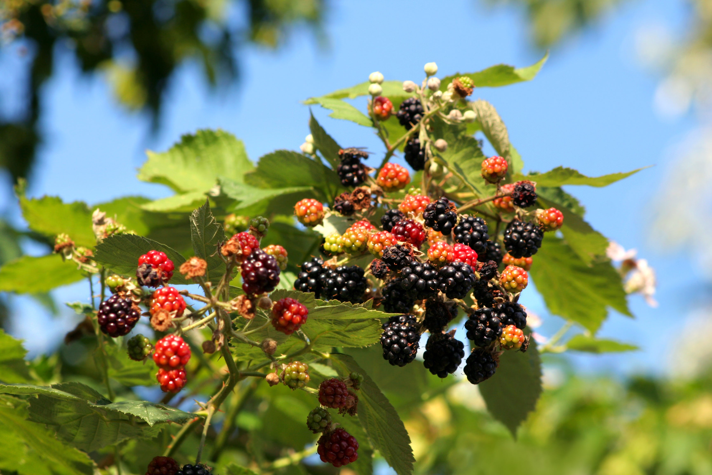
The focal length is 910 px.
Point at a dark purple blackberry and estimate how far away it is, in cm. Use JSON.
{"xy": [400, 340], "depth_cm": 34.0}
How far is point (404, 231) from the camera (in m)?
0.356
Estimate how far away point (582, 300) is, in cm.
49.1
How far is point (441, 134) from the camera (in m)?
0.409
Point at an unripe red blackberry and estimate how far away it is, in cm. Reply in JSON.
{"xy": [259, 273], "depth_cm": 29.8}
